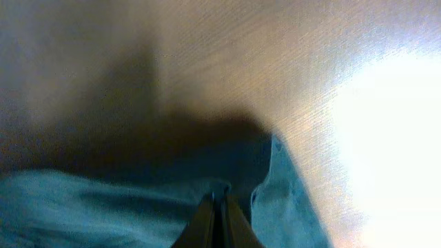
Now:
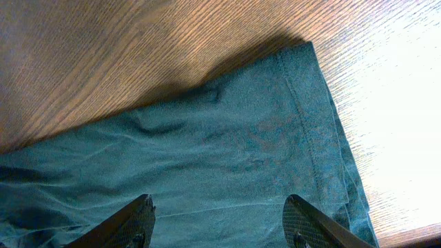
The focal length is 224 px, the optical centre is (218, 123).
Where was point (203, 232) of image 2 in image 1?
out of view
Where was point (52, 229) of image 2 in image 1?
out of view
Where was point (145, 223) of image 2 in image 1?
on the gripper
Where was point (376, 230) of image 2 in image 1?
out of view
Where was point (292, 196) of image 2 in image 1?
on the gripper
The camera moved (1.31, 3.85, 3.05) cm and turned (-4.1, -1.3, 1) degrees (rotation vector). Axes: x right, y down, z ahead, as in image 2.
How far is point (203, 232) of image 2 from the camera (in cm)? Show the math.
Match in image 1: out of view, so can't triangulate
Depth: about 27.3 cm
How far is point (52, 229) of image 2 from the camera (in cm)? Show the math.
Match in image 1: out of view, so can't triangulate
Depth: about 34.6 cm
